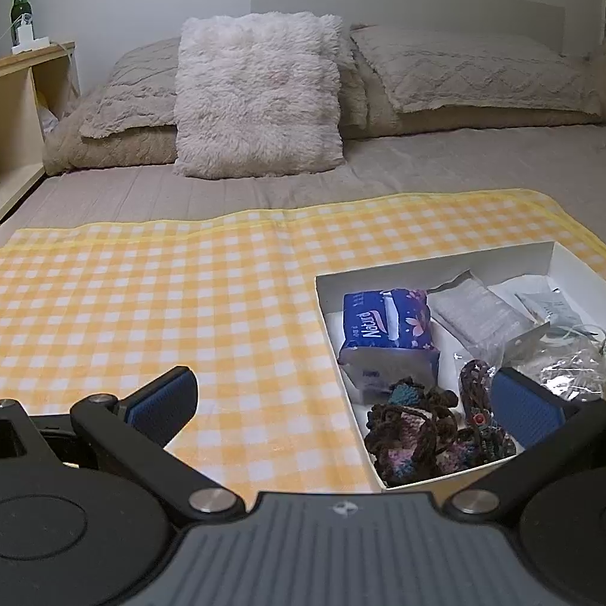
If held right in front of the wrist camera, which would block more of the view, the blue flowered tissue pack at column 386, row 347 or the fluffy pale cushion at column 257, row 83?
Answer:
the fluffy pale cushion
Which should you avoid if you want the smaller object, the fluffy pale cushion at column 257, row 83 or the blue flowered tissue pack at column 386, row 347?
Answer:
the fluffy pale cushion
